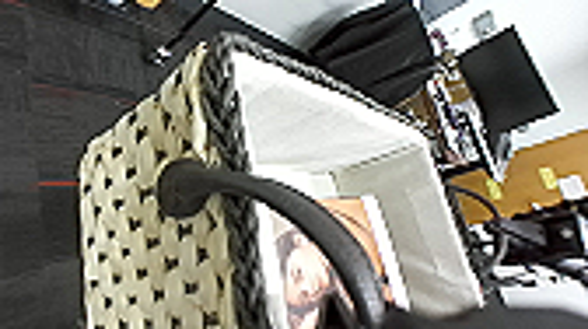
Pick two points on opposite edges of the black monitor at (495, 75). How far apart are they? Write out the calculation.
Actual size ~ 54.2 cm
Edge pixels: (480, 46), (522, 123)
Size in pixels = sqrt((522 - 480)**2 + (123 - 46)**2) = 88 px
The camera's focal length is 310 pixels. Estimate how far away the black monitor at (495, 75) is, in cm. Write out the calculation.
Depth = focal length * actual size / size in pixels = 310 * 54.2 / 88 = 190.9 cm
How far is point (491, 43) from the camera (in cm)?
189.4
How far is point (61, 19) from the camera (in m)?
1.073
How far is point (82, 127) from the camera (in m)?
1.016
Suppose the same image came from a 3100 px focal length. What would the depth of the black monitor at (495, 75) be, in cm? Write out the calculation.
Depth = focal length * actual size / size in pixels = 3100 * 54.2 / 88 = 1909.3 cm
